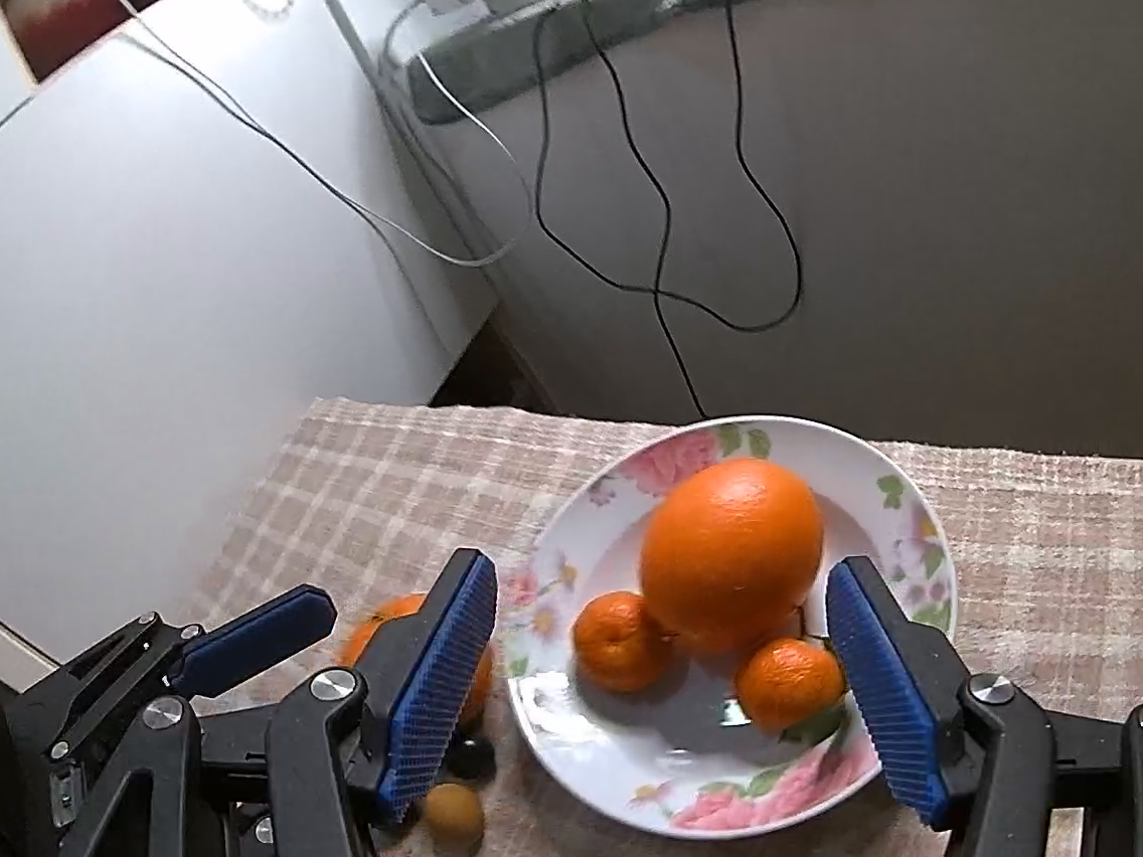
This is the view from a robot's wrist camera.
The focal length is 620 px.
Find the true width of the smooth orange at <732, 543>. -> 0.072 m or so.
